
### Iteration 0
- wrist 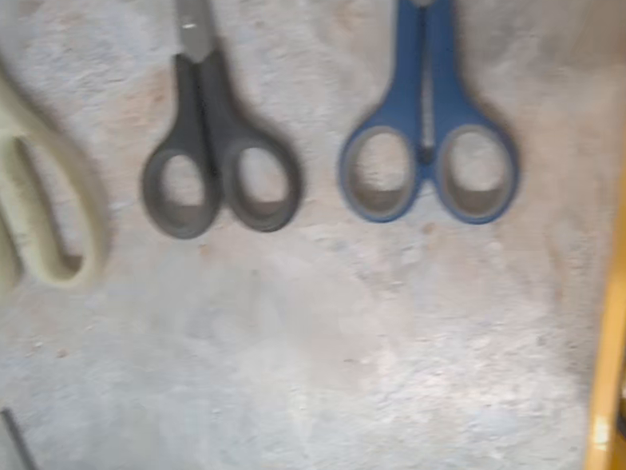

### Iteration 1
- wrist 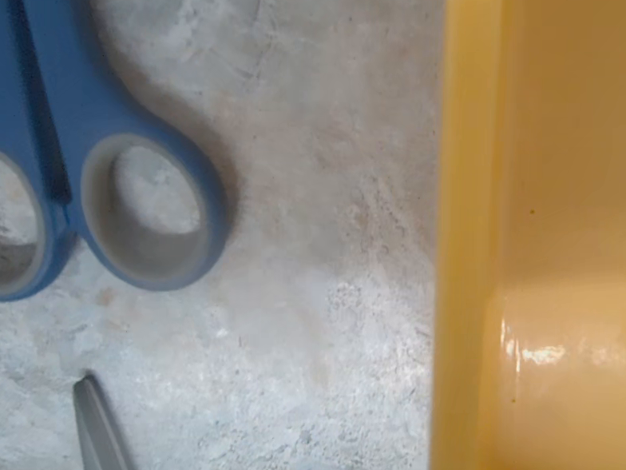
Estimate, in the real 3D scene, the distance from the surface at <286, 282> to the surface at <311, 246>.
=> Around 1 cm
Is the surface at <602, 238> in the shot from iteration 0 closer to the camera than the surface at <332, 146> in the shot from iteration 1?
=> Nope
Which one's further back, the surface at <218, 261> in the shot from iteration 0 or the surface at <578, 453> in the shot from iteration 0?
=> The surface at <218, 261> in the shot from iteration 0
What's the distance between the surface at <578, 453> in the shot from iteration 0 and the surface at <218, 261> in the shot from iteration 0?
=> Around 17 cm
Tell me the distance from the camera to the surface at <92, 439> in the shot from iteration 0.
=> Around 30 cm
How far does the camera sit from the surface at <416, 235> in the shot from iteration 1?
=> Around 13 cm
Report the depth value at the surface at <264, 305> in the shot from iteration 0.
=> Around 24 cm
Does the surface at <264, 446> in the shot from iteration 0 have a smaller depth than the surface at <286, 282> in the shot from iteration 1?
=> Nope
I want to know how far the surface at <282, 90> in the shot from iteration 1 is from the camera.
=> Around 13 cm
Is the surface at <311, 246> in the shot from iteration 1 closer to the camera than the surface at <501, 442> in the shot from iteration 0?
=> Yep
